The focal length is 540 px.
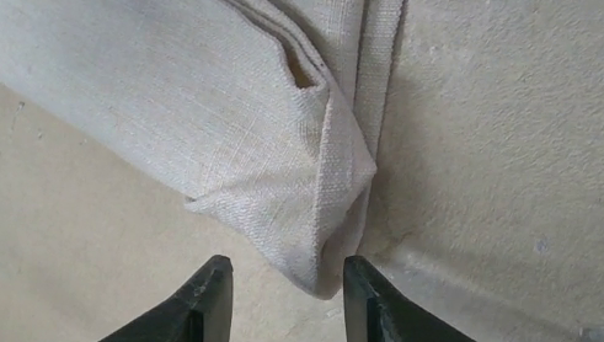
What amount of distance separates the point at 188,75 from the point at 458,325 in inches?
4.75

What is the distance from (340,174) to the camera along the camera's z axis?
13.9 centimetres

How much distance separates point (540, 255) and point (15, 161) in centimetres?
26.9

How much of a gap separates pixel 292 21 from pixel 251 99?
27 millimetres

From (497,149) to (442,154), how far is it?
15 mm

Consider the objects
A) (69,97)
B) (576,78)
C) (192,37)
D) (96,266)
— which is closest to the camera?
(576,78)

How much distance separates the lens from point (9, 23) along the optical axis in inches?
9.45

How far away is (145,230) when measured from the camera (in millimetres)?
234

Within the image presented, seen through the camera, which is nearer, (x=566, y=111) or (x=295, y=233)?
(x=566, y=111)

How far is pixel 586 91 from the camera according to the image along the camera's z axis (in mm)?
128

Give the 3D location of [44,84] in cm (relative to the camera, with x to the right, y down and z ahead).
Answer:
(-11.2, -3.7, 23.3)

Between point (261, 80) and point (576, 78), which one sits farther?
point (261, 80)

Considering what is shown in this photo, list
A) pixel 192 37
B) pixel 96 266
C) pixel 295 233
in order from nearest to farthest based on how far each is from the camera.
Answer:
pixel 295 233 → pixel 192 37 → pixel 96 266

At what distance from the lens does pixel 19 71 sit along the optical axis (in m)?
0.240

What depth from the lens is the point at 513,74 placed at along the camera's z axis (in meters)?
0.136

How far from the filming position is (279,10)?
166 mm

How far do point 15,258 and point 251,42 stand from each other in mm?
231

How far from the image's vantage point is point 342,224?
0.151 meters

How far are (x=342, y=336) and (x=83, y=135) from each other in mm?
153

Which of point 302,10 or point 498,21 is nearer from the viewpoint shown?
point 498,21

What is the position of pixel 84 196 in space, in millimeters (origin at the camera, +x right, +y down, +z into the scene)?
(-106, 12, 258)

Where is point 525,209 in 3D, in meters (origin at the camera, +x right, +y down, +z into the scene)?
(0.058, 0.010, 0.140)

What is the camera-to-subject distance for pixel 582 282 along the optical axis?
13.4 cm
